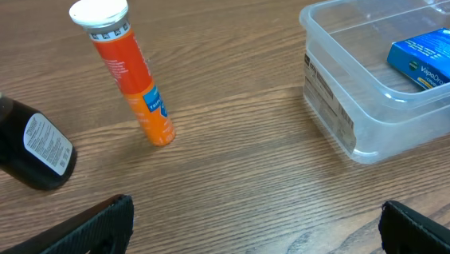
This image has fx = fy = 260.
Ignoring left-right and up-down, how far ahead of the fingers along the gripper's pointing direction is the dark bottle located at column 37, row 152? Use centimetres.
9.9
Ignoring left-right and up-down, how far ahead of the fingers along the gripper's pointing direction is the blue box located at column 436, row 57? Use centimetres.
21.0
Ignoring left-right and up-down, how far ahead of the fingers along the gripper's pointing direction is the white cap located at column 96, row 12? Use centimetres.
9.9
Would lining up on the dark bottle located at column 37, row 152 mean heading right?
No
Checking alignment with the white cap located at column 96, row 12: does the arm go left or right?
left
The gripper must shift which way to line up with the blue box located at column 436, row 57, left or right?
right
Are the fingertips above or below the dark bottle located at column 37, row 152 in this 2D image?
Below
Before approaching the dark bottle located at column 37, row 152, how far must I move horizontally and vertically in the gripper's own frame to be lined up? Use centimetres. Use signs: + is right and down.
[-17.3, 4.2]
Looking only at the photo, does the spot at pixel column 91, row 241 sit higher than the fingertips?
No
